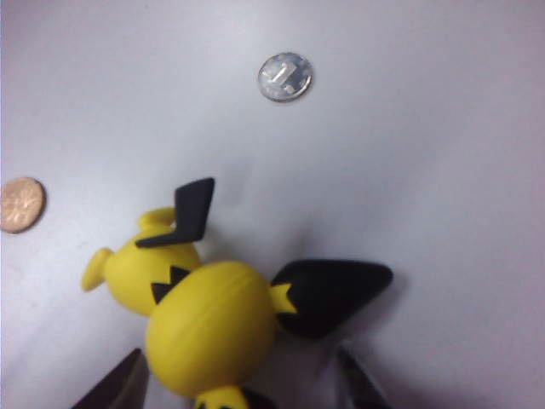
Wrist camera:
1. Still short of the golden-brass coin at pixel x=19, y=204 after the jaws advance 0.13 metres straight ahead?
no
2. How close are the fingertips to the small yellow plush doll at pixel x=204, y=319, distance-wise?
The fingertips are 1.9 centimetres from the small yellow plush doll at pixel x=204, y=319.
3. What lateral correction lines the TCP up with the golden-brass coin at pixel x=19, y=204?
Estimate: 8.4 centimetres to the left.
